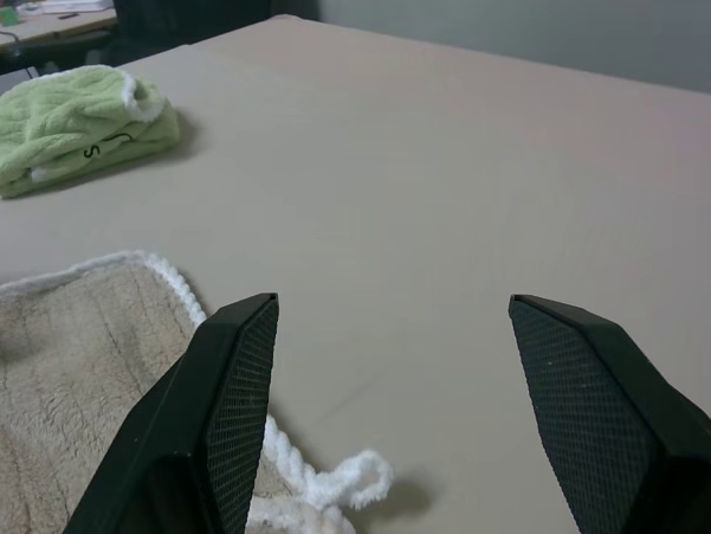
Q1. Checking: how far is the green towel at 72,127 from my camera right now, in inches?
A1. 15.5 inches

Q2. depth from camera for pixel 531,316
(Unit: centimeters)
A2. 9.4 centimeters

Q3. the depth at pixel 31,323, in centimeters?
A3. 25.2 centimeters

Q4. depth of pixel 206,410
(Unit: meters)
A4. 0.062 meters

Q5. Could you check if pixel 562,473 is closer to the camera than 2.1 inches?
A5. nope

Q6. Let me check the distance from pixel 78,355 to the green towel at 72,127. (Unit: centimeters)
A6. 25.7 centimeters

